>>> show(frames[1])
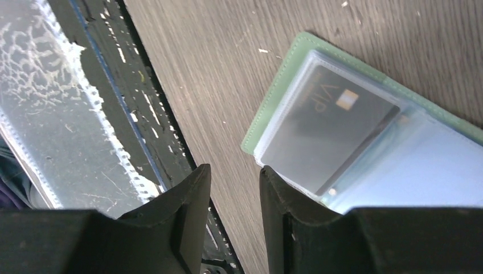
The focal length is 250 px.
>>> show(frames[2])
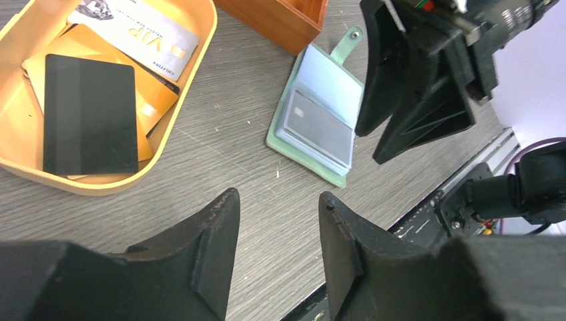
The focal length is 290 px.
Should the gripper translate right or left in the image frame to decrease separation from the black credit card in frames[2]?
left
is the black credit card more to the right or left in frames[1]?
right
